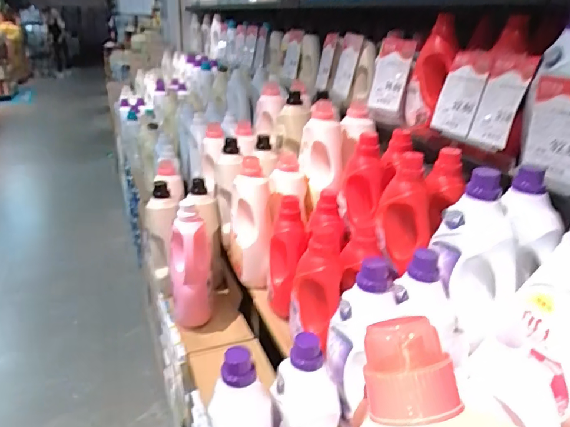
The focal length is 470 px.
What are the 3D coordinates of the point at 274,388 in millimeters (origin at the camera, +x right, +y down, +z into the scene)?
(-20, 348, 929)

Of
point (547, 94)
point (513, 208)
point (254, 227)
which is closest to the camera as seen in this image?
point (513, 208)

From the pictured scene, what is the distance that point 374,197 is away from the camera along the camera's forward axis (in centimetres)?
129.5

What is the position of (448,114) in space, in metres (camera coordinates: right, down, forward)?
(0.489, -0.296, 1.397)

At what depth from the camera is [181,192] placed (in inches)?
83.60

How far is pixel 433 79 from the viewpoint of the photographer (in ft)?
4.96

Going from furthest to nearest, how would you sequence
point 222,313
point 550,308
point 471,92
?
point 222,313
point 471,92
point 550,308

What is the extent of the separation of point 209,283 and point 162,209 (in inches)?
14.79

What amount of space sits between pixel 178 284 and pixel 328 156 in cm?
66.1

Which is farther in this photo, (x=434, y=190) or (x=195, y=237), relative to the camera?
(x=195, y=237)

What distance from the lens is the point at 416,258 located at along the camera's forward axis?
3.067 ft

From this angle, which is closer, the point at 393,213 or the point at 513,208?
the point at 513,208

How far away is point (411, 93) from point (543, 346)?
1.04 m

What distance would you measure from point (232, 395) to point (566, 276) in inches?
23.93

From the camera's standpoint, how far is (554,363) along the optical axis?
746mm

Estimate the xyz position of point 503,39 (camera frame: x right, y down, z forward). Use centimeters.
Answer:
(60.2, -48.1, 129.0)

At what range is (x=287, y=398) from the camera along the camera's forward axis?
35.66 inches

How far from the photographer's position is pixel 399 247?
116.1 centimetres

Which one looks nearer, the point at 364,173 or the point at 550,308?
the point at 550,308

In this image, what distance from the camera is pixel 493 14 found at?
149.0cm

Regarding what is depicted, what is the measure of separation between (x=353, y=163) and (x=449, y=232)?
1.592 ft

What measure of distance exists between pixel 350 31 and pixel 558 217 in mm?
1529

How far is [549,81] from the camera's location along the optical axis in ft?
3.49
